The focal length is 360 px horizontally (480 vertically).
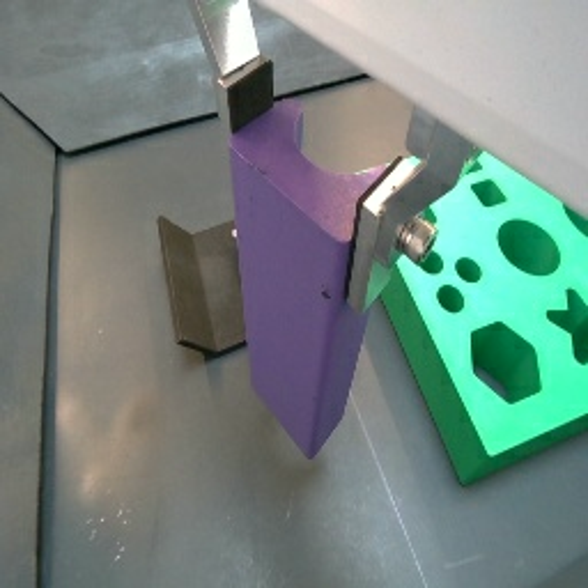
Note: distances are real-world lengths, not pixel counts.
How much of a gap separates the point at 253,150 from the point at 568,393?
257 mm

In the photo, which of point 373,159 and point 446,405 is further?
point 373,159

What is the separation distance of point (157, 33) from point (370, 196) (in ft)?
1.587

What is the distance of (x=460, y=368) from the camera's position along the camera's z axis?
0.857 feet

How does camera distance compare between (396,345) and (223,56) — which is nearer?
(223,56)

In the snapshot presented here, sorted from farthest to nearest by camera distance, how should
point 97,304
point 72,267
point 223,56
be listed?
point 72,267 > point 97,304 > point 223,56

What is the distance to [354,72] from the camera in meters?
0.542

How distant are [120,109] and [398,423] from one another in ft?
1.473

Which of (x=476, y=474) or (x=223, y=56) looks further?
(x=476, y=474)

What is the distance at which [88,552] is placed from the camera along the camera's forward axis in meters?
0.254

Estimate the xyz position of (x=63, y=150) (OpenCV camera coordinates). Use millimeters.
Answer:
(-295, -142, 468)

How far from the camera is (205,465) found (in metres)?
0.282

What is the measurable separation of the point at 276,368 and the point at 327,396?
1.32 inches

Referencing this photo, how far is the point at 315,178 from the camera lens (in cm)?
13.2

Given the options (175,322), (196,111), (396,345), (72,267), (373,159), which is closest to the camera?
(175,322)

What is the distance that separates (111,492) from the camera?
0.273 m

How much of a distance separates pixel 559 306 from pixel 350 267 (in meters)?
0.251

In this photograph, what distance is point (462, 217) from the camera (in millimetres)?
334

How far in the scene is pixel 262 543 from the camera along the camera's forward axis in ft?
0.838

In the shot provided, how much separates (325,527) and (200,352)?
154 mm

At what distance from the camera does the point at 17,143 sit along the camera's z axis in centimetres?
42.1

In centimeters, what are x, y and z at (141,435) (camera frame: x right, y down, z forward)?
(-12.0, 8.7, 29.4)

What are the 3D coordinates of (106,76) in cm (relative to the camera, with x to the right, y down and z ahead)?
(-23.7, -21.5, 46.8)
